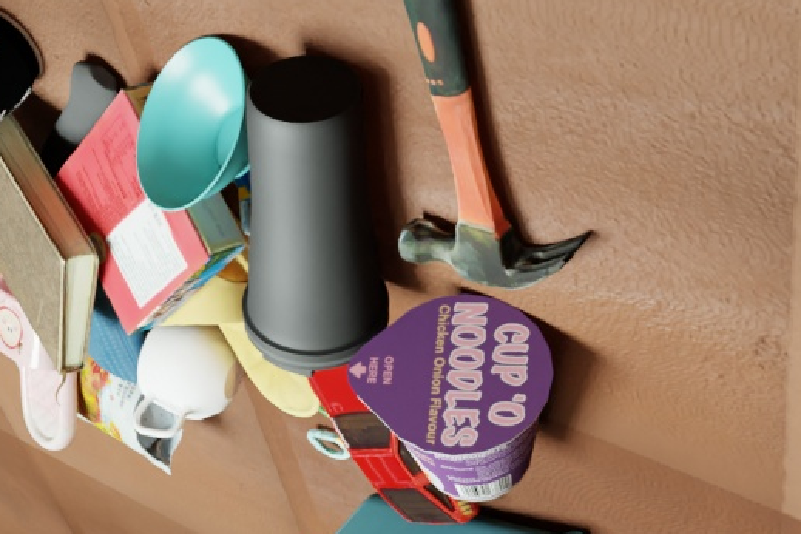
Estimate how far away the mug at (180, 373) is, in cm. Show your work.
Edges: (136, 373), (237, 373)
Real span across the view ≈ 8.7 cm
Span in the image = 237 - 136 = 101 px
Focal length ≈ 1420 px
Depth = focal length * real span / span in the image = 1420 * 8.7 / 101 = 122.3 cm
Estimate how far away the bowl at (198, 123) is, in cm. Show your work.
Edges: (192, 40), (192, 206)
Real span across the view ≈ 11.4 cm
Span in the image = 206 - 40 = 166 px
Depth = focal length * real span / span in the image = 1420 * 11.4 / 166 = 97.5 cm
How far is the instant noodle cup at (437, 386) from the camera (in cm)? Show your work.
Edges: (390, 324), (522, 478)
Real span across the view ≈ 14.3 cm
Span in the image = sqrt((522 - 390)^2 + (478 - 324)^2) = 203 px
Depth = focal length * real span / span in the image = 1420 * 14.3 / 203 = 100.0 cm
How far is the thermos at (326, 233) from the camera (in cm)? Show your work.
Edges: (317, 55), (315, 372)
Real span across the view ≈ 21.3 cm
Span in the image = sqrt((317 - 315)^2 + (372 - 55)^2) = 317 px
Depth = focal length * real span / span in the image = 1420 * 21.3 / 317 = 95.4 cm
